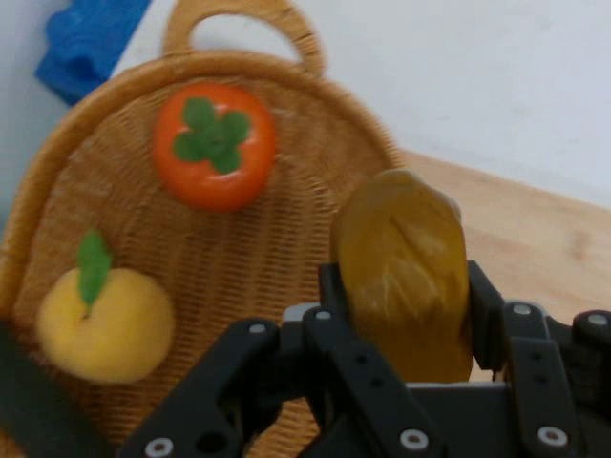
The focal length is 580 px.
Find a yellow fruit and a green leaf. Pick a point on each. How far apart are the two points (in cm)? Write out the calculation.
Yellow fruit: at (115, 343), depth ≈ 35.0 cm
Green leaf: at (94, 257), depth ≈ 36.1 cm
Gap across the image ≈ 5.5 cm
Depth gap = 36.1 − 35.0 = 1.1 cm
Total distance = √(gap across the image² + depth gap²) = √(5.5² + 1.1²) = 5.6 cm
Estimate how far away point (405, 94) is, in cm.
47.1
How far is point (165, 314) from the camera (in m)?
0.382
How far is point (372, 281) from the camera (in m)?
0.172
